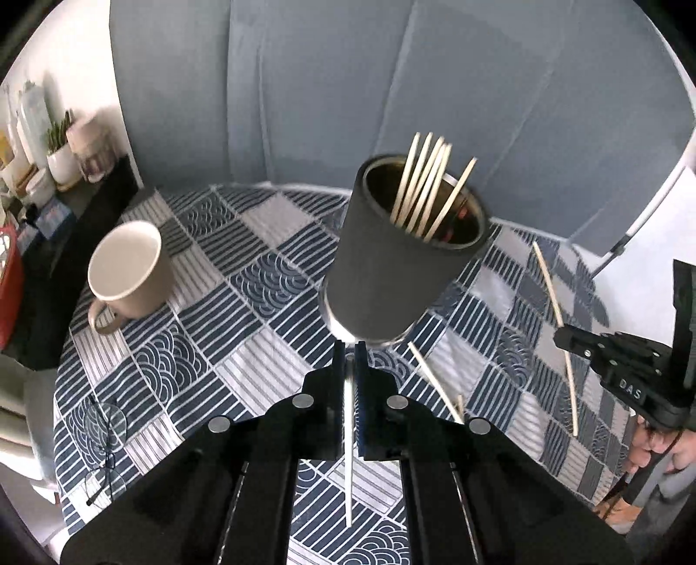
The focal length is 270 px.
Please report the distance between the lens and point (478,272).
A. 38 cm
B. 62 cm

A

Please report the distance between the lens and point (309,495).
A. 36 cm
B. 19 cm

B

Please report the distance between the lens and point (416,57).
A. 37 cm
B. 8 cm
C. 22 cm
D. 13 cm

C

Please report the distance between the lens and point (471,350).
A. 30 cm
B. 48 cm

A

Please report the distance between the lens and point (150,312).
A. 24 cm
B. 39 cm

A

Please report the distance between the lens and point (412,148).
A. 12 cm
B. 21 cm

B

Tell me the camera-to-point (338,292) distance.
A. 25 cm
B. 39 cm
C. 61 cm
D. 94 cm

A

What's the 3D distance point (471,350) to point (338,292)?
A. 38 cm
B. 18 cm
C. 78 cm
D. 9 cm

B

